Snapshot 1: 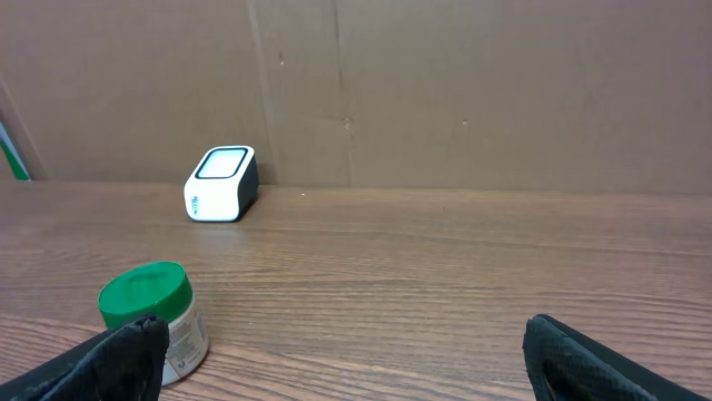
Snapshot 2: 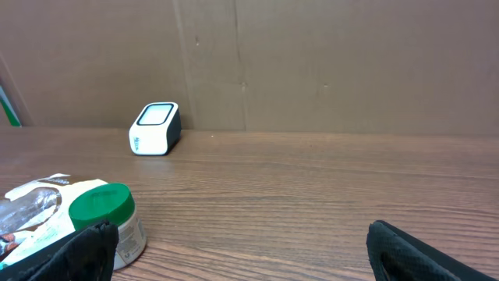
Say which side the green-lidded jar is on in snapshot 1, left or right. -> left
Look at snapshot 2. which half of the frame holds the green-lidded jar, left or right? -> left
